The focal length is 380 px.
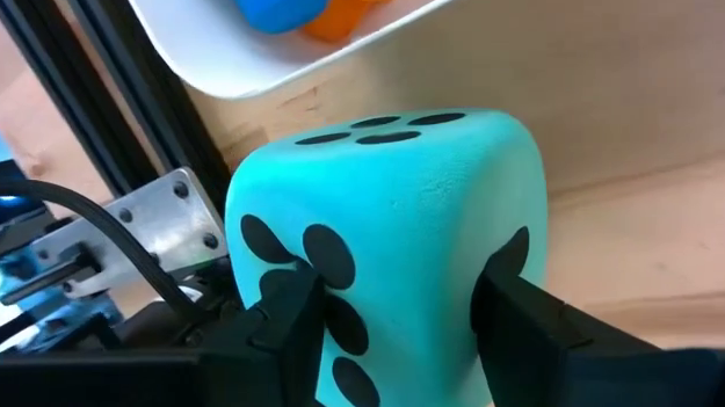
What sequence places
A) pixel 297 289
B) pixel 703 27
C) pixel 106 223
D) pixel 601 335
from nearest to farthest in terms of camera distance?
pixel 601 335, pixel 297 289, pixel 703 27, pixel 106 223

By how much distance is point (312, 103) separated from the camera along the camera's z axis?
0.17 meters

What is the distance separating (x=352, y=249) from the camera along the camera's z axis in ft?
0.26

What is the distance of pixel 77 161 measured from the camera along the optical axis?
245 mm

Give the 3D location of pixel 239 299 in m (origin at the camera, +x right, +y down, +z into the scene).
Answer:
(-0.062, 0.048, 0.188)

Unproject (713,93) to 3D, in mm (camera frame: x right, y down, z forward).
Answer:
(113, -35, 120)

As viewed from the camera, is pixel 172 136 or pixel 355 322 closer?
pixel 355 322

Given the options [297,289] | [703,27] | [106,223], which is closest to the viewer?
[297,289]

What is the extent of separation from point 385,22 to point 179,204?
0.13 m

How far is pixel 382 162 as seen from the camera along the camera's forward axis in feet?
0.26

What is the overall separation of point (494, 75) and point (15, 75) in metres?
0.29

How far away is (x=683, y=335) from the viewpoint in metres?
0.15

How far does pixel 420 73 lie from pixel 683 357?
0.13m

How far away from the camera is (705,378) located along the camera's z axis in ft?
0.12

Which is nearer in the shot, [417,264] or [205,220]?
[417,264]

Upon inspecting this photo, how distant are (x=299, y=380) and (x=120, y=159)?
0.667 ft

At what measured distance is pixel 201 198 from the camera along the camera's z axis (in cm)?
17.8

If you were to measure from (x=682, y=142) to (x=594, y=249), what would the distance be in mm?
50

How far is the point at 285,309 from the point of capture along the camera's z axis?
0.07m

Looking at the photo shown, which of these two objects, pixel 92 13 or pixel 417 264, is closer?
pixel 417 264

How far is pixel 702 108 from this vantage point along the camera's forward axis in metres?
0.12

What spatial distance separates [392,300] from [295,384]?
25 mm

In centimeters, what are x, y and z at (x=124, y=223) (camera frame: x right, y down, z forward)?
(-12.8, 1.1, 20.2)
